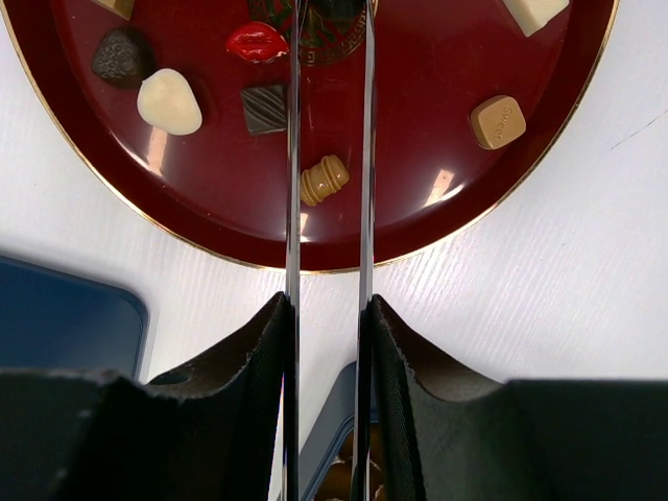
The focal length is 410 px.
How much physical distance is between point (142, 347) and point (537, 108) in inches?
11.68

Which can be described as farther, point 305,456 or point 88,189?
point 305,456

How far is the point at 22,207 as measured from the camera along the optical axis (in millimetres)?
254

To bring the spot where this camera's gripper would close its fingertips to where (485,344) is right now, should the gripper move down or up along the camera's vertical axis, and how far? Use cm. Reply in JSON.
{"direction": "down", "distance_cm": 5.0}

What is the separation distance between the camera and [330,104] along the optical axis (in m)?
0.233

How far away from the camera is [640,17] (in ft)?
0.728

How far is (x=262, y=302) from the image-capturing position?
27.8 cm

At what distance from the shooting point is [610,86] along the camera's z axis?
0.234m

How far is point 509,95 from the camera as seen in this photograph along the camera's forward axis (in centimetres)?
23.2

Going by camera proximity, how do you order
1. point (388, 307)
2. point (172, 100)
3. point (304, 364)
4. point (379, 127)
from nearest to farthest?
point (388, 307) < point (172, 100) < point (379, 127) < point (304, 364)

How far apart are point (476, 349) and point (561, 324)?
0.061m

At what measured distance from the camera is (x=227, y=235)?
0.251m

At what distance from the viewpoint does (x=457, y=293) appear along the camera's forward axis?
0.909 feet

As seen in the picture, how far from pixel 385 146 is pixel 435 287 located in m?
0.100

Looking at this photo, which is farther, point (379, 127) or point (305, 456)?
point (305, 456)

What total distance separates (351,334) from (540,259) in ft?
0.448

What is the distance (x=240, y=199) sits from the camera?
0.822 ft

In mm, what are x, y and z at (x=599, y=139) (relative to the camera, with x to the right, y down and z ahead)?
(159, -67, 243)

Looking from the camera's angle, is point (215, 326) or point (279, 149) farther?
point (215, 326)

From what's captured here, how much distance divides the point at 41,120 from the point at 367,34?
0.194m

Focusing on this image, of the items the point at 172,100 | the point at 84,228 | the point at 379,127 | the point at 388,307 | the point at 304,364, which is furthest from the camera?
the point at 304,364

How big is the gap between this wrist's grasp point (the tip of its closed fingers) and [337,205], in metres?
0.112

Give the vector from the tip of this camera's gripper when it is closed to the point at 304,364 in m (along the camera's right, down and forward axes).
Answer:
(-0.020, 0.065, 0.146)

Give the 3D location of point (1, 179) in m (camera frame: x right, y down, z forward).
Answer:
(-0.205, -0.043, 0.248)

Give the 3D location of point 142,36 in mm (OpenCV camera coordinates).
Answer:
(-103, -114, 215)

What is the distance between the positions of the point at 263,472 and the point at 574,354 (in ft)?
0.925

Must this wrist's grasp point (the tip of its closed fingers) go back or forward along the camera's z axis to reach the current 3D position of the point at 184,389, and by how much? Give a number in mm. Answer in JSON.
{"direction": "back", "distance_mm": 83}
